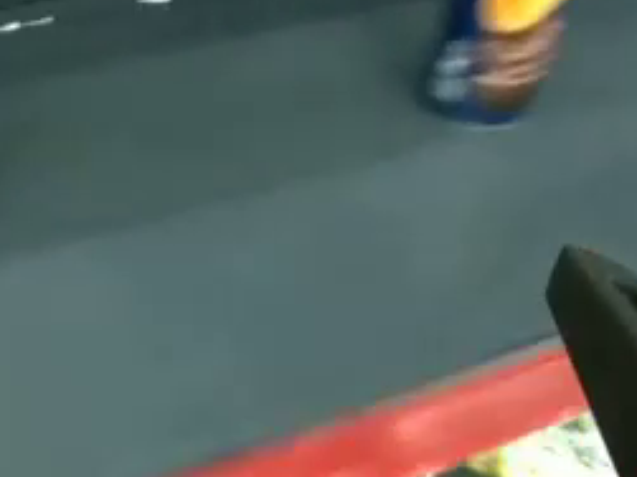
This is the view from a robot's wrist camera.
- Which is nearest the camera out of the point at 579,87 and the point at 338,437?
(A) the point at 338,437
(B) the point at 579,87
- A
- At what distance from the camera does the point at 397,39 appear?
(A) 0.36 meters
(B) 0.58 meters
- B
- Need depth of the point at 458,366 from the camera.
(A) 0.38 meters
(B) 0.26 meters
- A
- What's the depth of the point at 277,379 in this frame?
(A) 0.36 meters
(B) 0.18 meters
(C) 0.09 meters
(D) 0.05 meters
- A
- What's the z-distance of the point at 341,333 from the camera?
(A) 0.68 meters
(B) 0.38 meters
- B
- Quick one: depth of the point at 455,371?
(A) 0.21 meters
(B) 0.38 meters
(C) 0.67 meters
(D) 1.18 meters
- B
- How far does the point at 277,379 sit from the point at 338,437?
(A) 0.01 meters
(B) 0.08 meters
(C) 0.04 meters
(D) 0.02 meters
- C
